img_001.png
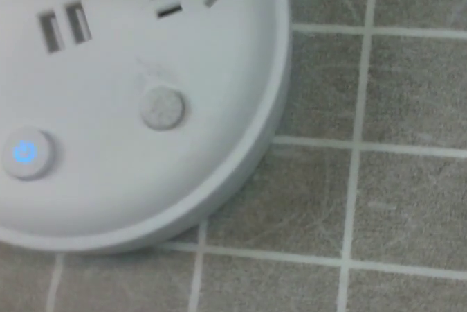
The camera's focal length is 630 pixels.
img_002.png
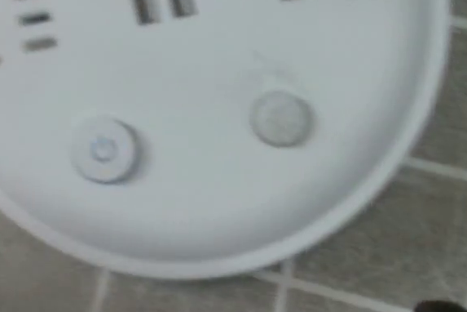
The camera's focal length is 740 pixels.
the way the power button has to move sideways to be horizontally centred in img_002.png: right.
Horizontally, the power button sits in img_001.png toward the left.
